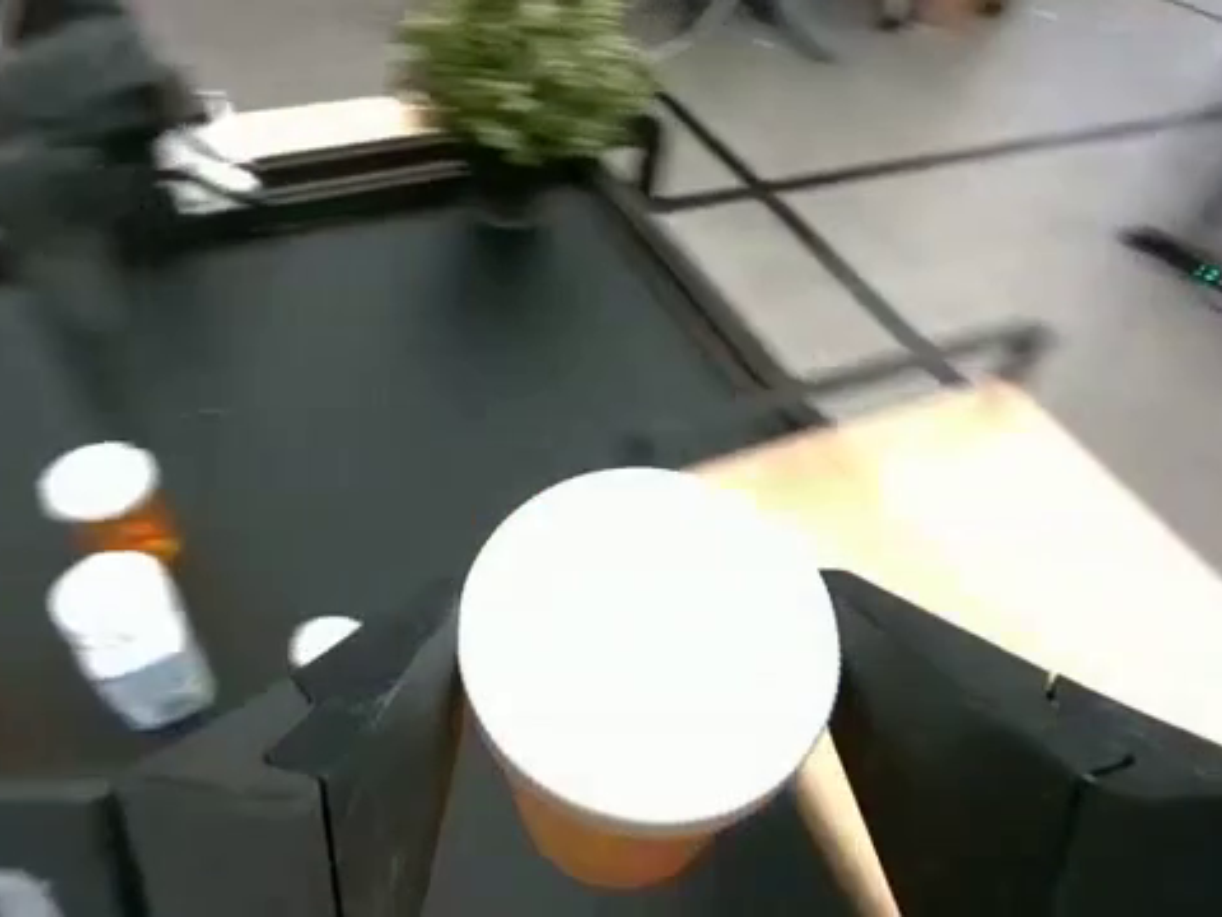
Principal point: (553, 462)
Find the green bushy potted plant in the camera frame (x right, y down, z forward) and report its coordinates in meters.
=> (-0.018, -0.248, 0.521)
